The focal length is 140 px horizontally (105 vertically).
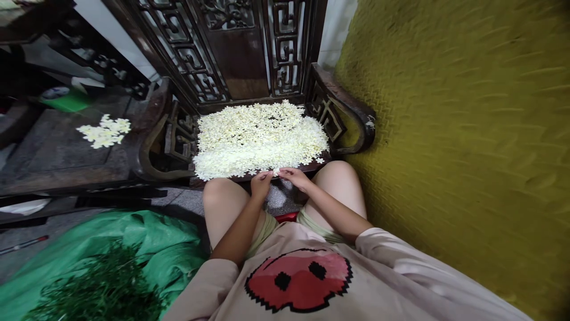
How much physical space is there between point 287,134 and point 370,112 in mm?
314

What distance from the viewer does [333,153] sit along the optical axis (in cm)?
59.9

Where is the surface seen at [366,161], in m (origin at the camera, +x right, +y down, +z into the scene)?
(0.275, 0.001, 0.448)

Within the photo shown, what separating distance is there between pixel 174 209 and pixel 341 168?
3.228 ft

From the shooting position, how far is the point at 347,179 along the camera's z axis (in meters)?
0.420

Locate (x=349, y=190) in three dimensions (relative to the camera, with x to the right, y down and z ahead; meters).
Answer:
(0.200, 0.115, 0.410)

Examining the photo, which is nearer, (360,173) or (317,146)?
(360,173)

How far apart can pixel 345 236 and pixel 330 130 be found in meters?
0.468

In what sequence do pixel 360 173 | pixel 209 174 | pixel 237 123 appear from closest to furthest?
pixel 360 173
pixel 209 174
pixel 237 123

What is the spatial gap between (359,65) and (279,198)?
0.841 m

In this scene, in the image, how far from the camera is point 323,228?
37.8 cm

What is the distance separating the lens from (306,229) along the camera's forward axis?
36.5 centimetres

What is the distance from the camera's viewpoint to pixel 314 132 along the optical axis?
581mm

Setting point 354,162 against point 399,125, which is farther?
point 354,162

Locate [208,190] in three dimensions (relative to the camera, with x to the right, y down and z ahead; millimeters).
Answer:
(-208, 113, 403)

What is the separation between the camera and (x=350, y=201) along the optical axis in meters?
0.402

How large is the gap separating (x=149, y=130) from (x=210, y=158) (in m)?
0.195

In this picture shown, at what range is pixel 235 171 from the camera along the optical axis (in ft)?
1.787

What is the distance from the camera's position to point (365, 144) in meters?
0.386

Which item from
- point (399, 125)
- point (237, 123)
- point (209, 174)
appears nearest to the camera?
point (399, 125)

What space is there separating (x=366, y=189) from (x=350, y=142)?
229mm

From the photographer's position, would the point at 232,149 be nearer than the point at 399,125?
No

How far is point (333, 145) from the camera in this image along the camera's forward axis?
1.934 ft
